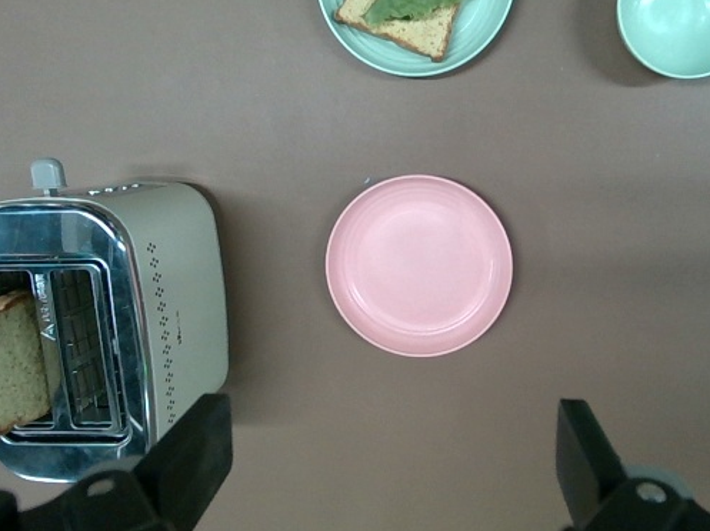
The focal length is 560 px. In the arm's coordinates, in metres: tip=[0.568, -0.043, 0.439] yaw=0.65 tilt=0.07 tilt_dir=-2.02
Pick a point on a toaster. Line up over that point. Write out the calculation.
Toaster: pixel (97, 314)
Going straight down, the gripper lands at: (445, 229)
Error right in the picture ≈ -0.285 m
Error up in the picture ≈ -0.047 m
Picture right, in the arm's axes = (cos(yaw), sin(yaw)) = (cos(0.65), sin(0.65)) = (0.796, 0.605)
Picture up, in the arm's axes = (-sin(yaw), cos(yaw)) = (-0.605, 0.796)
Move = error right × picture right + error up × picture up = -0.285 × (0.796, 0.605) + (-0.047) × (-0.605, 0.796) = (-0.198, -0.210) m
Goal = tip + move = (0.568, -0.043) + (-0.198, -0.210) = (0.370, -0.253) m
Length of the move = √((-0.198)² + (-0.210)²) = 0.289 m
Lined up before moving (within 0.02 m)? 0.289 ≥ 0.02, so no
